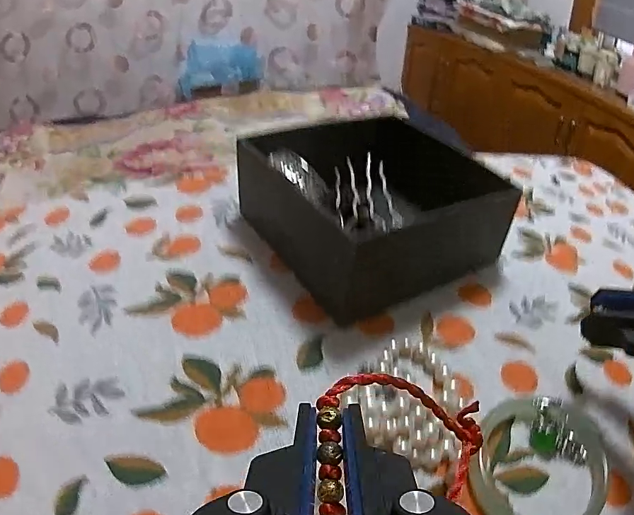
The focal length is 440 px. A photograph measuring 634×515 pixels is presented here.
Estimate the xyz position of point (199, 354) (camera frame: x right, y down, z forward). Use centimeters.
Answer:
(-5.6, 4.6, 19.9)

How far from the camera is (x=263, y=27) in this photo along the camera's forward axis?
6.138ft

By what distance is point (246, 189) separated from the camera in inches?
10.73

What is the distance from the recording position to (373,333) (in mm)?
217

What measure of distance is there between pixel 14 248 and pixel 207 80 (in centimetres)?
177.1

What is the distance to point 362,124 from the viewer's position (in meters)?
0.305

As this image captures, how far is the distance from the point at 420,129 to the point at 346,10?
1.960m

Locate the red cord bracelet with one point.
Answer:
(330, 453)

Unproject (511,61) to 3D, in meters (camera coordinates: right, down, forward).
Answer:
(0.759, -0.805, 1.495)

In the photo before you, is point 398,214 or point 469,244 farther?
point 398,214

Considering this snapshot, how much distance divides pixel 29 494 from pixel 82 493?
0.087 ft

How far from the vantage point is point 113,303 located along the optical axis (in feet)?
0.728

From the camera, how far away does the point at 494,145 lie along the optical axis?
1.688 m

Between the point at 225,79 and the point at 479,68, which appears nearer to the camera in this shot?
the point at 479,68

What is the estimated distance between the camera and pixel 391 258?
202 millimetres

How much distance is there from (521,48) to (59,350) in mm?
1922

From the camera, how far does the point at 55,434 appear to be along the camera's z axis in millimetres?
156

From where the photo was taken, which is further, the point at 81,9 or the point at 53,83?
the point at 53,83
